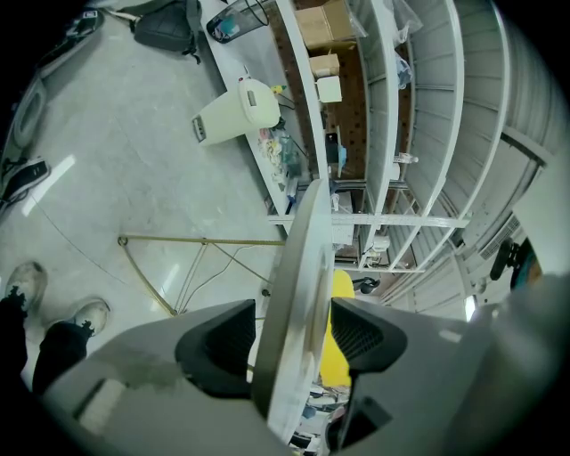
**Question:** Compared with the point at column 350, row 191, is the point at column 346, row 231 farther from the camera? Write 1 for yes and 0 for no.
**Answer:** 0

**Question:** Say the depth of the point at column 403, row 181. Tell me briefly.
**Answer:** 110.7 centimeters or so.

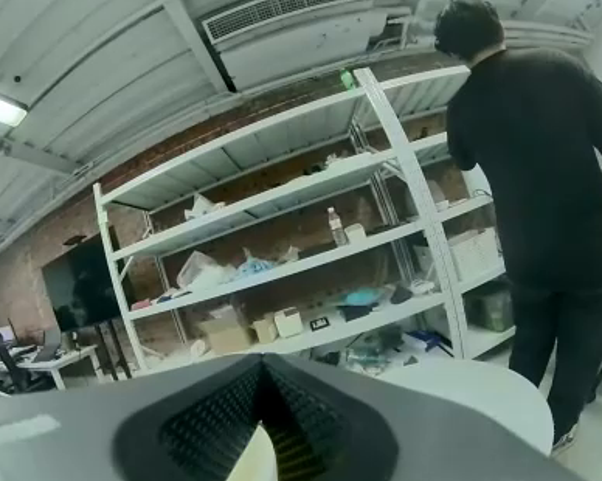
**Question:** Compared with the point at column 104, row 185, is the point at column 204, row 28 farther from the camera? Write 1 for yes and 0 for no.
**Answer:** 0

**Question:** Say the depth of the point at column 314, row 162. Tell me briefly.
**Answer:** 179.2 centimeters or so.

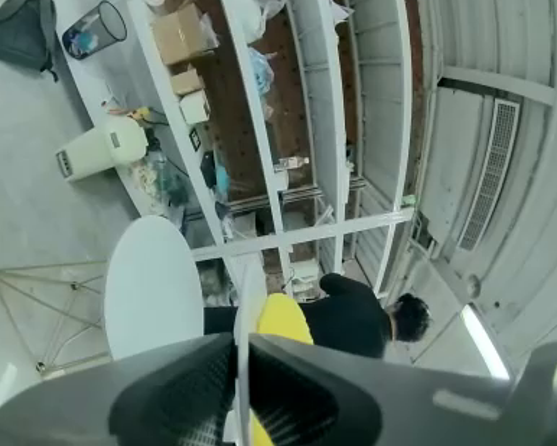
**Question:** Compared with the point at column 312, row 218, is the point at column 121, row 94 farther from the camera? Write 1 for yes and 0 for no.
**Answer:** 0

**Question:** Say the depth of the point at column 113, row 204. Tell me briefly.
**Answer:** 107.7 centimeters or so.

